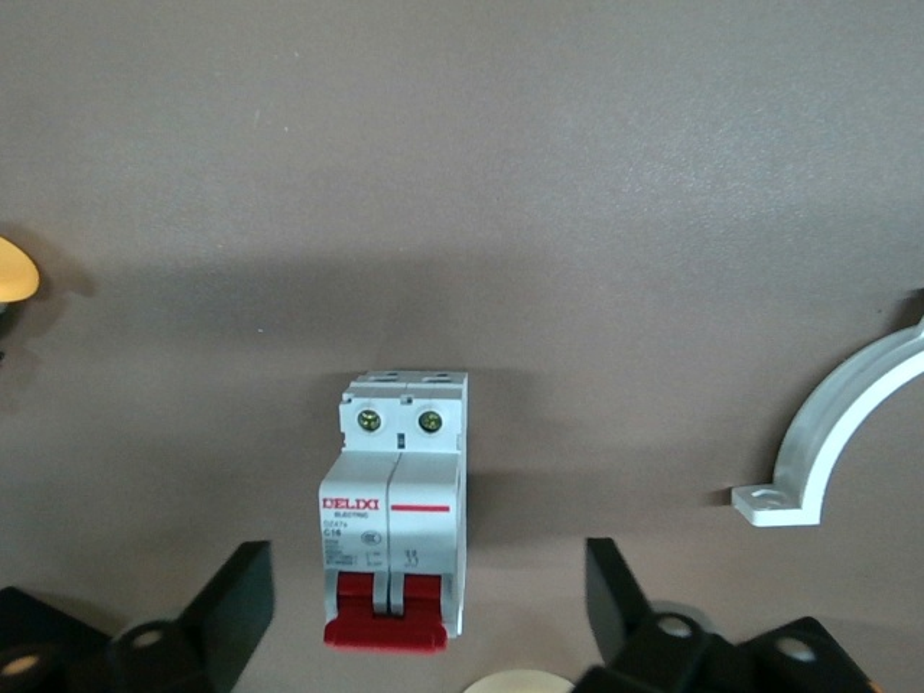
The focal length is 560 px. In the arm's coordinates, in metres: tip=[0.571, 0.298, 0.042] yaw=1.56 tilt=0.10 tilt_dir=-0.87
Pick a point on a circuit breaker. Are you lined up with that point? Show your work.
Circuit breaker: at (394, 507)
Going straight down, the gripper lands at: (428, 552)
Error right in the picture ≈ -0.006 m
Error up in the picture ≈ 0.025 m
Picture right, in the arm's axes = (cos(yaw), sin(yaw)) = (cos(1.56), sin(1.56)) = (0.011, 1.000)
Picture up, in the arm's axes = (-sin(yaw), cos(yaw)) = (-1.000, 0.011)
Move = error right * picture right + error up * picture up = -0.006 * (0.011, 1.000) + 0.025 * (-1.000, 0.011) = (-0.025, -0.006) m
Target = tip + move = (0.571, 0.298) + (-0.025, -0.006) = (0.546, 0.292) m
Length of the move = sqrt((-0.025)^2 + (-0.006)^2) = 0.026 m
Lined up (within 0.02 m)? 0.026 >= 0.02, so no
